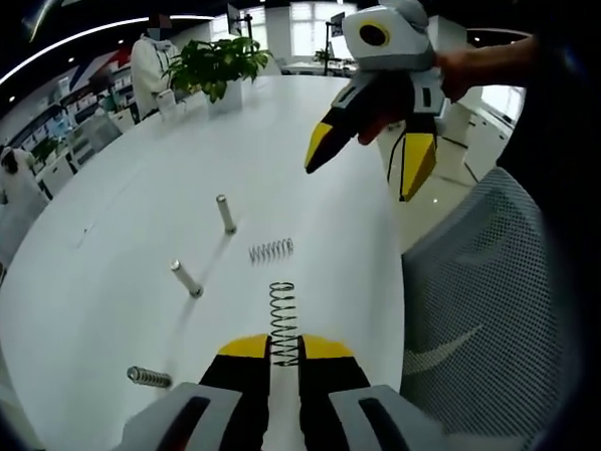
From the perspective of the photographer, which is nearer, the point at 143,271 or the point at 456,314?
the point at 456,314

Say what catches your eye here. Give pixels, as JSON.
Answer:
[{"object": "thin wire spring", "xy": [284, 307]}]

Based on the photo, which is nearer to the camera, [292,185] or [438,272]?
[438,272]

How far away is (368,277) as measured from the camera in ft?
0.758

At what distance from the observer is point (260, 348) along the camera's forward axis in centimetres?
8.6

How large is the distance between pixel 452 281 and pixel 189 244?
326 mm

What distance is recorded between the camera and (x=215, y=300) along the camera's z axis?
209mm

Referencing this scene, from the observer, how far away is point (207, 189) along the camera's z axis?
1.139 ft

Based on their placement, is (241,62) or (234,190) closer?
(234,190)

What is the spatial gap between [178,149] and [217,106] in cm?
30.3

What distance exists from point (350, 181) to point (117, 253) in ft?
1.360

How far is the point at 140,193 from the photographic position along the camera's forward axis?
356mm

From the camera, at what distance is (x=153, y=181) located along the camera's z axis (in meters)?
0.383

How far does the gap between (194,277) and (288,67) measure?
11.562 ft

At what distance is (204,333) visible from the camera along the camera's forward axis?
0.182 meters

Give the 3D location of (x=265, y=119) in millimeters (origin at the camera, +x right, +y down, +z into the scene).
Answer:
(-104, -334, 601)

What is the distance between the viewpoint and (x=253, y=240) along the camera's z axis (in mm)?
268

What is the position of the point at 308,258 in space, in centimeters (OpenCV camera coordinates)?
(0.9, 3.9, 25.0)
